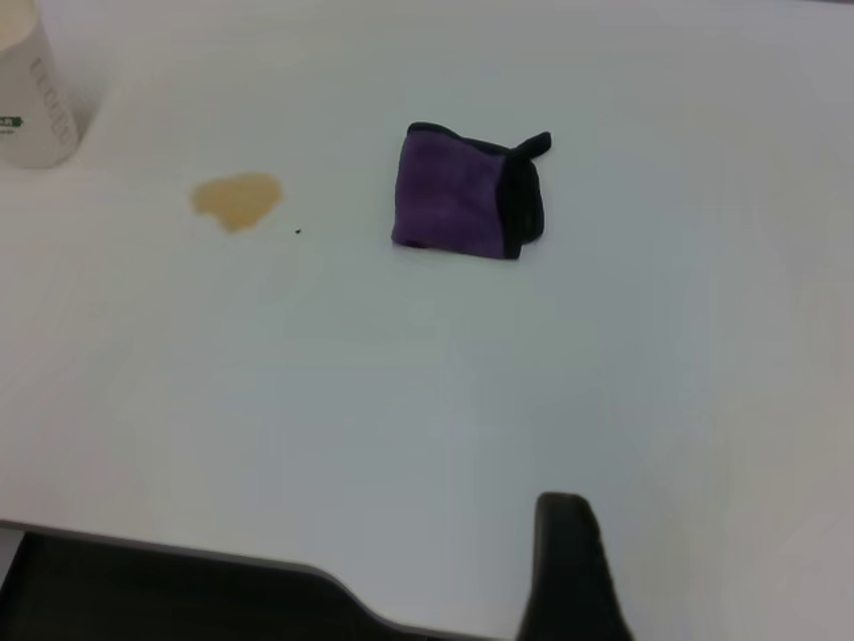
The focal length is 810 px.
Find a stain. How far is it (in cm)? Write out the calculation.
Pixel: (238, 200)
Edges: (200, 213), (280, 188)
Size in pixels = √((280 − 200)² + (213 − 188)²) = 84 px
True size ≈ 6.3 cm
Depth = focal length × true size / size in pixels = 810 × 6.3 / 84 = 60.8 cm
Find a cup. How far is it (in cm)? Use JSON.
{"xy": [40, 136], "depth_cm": 61.5}
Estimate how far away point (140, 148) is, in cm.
65.1
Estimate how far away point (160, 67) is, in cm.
70.3
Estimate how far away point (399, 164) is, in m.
0.632
